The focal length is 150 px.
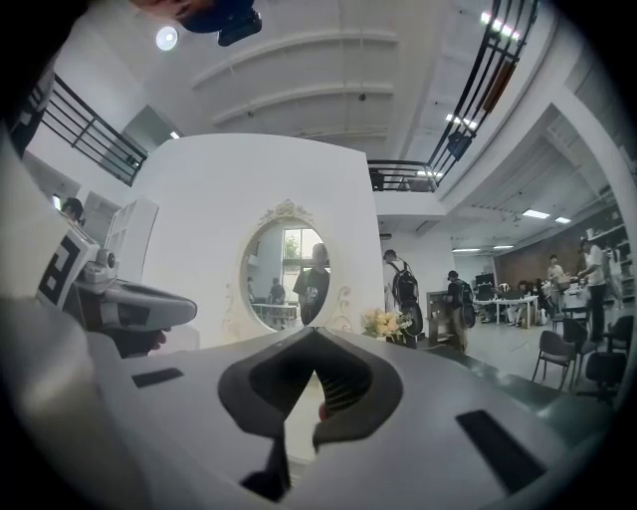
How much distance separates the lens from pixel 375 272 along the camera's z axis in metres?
0.677

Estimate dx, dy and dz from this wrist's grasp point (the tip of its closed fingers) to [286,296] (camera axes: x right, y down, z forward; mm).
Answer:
(-146, 157, 599)

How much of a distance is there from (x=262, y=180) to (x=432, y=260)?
3.960 meters

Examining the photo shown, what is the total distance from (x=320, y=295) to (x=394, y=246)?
10.714 ft

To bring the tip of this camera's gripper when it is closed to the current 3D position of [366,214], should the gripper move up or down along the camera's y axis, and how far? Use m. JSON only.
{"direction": "up", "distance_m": 0.253}

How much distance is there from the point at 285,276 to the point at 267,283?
0.338 feet

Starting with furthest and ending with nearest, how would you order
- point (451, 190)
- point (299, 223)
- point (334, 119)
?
point (334, 119) > point (451, 190) > point (299, 223)

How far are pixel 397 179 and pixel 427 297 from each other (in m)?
2.665

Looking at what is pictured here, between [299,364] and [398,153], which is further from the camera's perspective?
[398,153]

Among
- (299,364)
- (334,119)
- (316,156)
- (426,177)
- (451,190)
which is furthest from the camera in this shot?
(334,119)

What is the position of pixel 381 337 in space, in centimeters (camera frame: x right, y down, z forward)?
(24.9, 32.8, 51.7)

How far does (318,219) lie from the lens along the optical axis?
0.742 m

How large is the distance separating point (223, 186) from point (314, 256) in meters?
0.826

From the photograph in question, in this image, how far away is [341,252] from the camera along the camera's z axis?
2.279ft

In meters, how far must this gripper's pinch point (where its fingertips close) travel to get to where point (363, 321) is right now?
0.597

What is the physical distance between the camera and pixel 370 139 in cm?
389.5

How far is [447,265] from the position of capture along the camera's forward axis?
3.095 m

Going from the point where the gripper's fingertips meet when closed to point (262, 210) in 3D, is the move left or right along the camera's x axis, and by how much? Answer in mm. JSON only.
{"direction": "left", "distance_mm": 302}

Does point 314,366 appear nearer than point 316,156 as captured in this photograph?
Yes

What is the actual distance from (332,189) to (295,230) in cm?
30.9

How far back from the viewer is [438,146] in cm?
210.0

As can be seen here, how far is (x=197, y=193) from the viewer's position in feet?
3.117

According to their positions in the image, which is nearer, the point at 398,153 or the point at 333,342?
the point at 333,342

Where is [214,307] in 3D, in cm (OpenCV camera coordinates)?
(-55.7, 29.3, 69.5)

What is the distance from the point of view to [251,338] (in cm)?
63.4

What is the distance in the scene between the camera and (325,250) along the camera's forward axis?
2.337 ft

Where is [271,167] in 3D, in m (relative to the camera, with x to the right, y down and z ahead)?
(-0.304, -0.556, 0.887)
